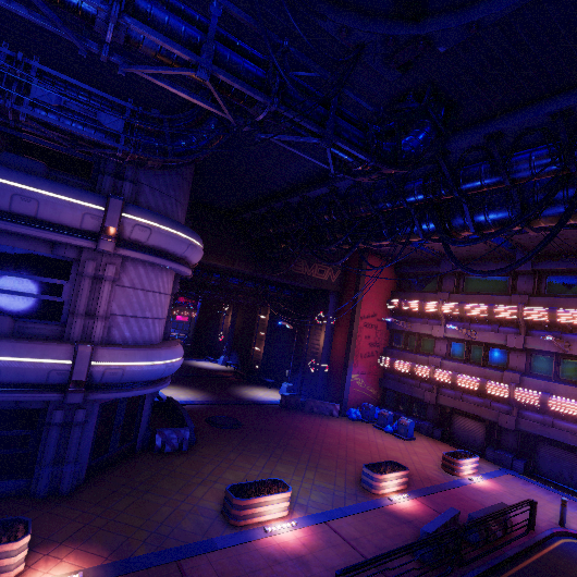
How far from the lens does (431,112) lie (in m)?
8.51

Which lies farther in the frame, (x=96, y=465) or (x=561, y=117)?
(x=96, y=465)

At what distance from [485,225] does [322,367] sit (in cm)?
1849

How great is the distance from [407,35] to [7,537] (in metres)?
12.7

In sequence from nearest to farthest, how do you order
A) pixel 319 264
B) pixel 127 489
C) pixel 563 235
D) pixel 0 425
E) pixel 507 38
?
pixel 507 38 → pixel 0 425 → pixel 127 489 → pixel 563 235 → pixel 319 264

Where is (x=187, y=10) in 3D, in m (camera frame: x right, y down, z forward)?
(-1.61, -4.44, 5.57)

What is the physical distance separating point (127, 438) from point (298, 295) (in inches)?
748

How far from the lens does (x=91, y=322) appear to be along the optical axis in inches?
444

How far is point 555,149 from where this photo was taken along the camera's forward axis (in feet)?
29.3

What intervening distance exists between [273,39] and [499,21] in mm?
4382

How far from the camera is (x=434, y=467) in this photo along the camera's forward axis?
60.3ft

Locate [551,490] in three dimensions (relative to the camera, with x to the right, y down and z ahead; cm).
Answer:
(1341, 1031, 1772)

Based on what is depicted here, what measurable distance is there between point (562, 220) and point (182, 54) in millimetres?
9916

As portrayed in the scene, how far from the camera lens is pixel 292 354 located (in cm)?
3018

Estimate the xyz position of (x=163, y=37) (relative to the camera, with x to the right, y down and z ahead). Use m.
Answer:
(-1.75, -3.51, 4.89)

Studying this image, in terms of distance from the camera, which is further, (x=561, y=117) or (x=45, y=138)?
(x=45, y=138)

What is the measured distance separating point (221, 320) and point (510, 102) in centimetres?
3893

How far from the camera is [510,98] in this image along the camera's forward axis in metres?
8.54

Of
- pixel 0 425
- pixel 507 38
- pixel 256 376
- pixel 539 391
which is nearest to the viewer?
pixel 507 38

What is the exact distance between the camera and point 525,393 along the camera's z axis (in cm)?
1950

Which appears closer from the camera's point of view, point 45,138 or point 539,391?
point 45,138

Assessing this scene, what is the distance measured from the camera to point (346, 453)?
1837cm

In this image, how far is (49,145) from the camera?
35.8 ft
